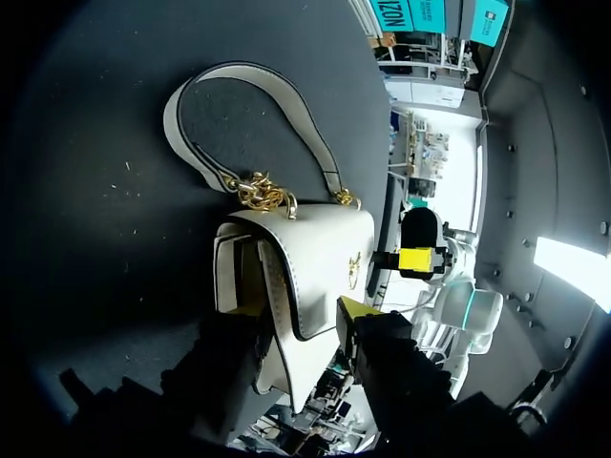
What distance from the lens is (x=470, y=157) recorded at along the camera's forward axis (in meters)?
3.510

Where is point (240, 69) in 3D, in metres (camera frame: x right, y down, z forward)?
(-0.036, -0.088, 0.083)

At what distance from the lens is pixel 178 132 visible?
6.6 cm

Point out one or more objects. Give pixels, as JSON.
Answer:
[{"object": "gold chain", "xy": [260, 194]}]

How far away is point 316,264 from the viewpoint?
4.45 inches

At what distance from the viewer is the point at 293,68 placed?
0.129m

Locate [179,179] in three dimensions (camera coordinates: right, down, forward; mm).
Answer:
(-58, -22, 79)

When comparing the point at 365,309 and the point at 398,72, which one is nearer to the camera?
the point at 365,309

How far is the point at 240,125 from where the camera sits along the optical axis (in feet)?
0.339

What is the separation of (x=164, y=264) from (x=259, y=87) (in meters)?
0.118

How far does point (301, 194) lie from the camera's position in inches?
6.98

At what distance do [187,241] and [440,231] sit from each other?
0.332 m

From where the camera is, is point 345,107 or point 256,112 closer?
point 256,112

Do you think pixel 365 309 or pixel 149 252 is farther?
pixel 365 309

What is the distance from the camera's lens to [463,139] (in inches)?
137.07

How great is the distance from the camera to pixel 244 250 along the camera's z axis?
0.108 metres

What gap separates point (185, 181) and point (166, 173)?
0.45 inches

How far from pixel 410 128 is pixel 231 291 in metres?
5.003
